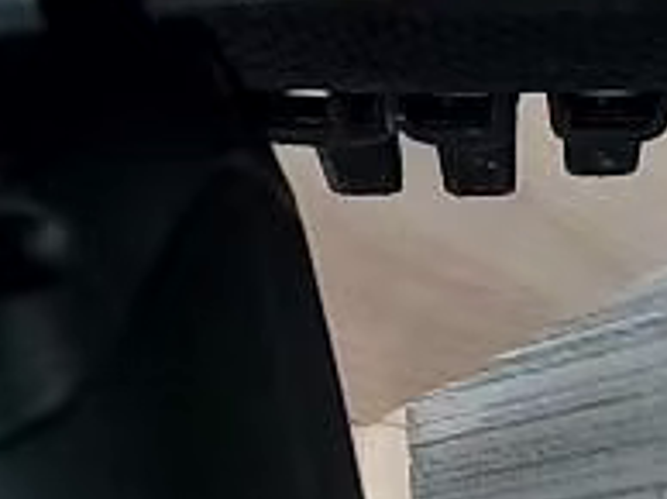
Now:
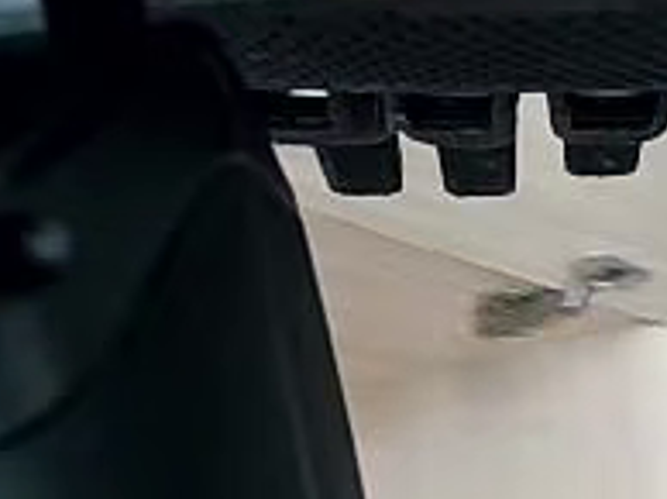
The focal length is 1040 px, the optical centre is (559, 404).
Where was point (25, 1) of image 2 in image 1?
on the gripper
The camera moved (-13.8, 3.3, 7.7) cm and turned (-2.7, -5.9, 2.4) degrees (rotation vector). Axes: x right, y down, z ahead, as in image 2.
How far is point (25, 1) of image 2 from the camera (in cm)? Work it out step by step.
Match in image 1: it moves with the camera, so can't triangulate
Estimated depth ≈ 4.8 cm
